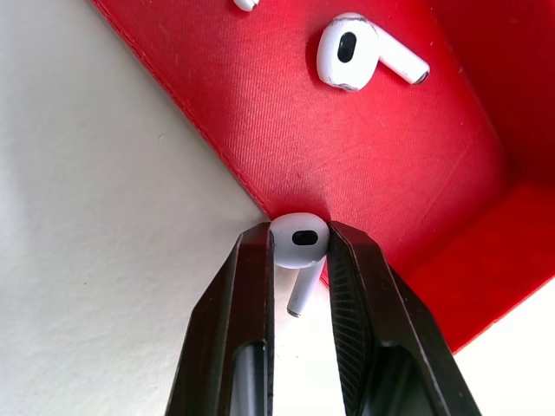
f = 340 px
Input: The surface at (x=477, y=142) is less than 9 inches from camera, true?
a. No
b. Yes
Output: b
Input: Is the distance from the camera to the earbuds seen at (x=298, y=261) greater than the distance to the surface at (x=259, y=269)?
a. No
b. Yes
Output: b
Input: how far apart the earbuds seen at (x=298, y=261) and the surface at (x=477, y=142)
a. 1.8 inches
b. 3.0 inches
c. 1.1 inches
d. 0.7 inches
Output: b
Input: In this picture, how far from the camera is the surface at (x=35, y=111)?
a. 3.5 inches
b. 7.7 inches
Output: a
